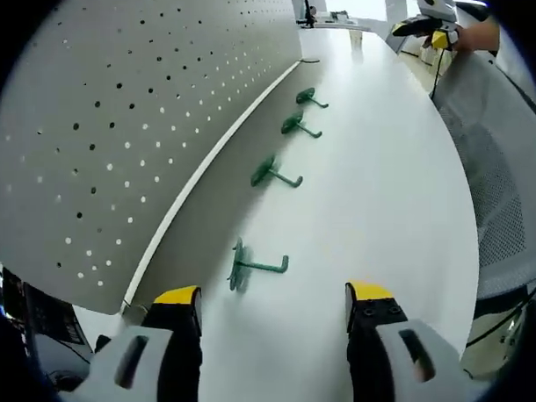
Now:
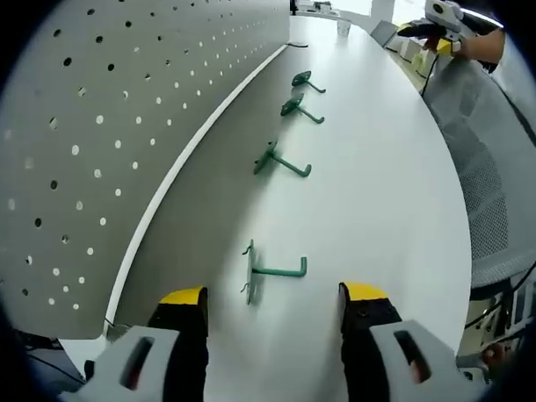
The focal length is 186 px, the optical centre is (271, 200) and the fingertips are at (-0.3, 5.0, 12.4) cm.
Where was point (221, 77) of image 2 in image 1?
[230, 102]
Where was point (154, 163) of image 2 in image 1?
[172, 178]
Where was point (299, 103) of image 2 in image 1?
[299, 120]
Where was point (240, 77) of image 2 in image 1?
[249, 100]
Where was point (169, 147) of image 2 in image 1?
[184, 165]
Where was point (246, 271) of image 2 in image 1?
[232, 263]
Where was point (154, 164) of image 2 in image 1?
[172, 179]
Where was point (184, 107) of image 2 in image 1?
[196, 131]
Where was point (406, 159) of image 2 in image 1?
[406, 166]
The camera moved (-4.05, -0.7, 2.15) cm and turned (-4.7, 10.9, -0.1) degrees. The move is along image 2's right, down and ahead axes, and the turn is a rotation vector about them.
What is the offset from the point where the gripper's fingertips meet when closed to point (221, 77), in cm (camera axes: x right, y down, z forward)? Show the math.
Same point in image 1: (230, 102)
Lens distortion: too large to triangulate
Estimated depth ≈ 19.1 cm
Right of the camera ≈ -6.3 cm
Down from the camera ≈ -15.5 cm
From the fingertips = (right, down, depth) − fingertips = (-6.3, -15.5, 19.1) − (-0.3, 5.0, 12.4) = (-6.0, -20.5, 6.7) cm
Between the fingers? no
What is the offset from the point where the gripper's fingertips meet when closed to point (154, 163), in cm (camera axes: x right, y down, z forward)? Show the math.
Same point in image 1: (172, 178)
Lens distortion: too large to triangulate
Estimated depth ≈ 13.9 cm
Right of the camera ≈ -10.4 cm
Down from the camera ≈ -3.3 cm
From the fingertips = (right, down, depth) − fingertips = (-10.4, -3.3, 13.9) − (-0.3, 5.0, 12.4) = (-10.1, -8.3, 1.5) cm
Between the fingers? no
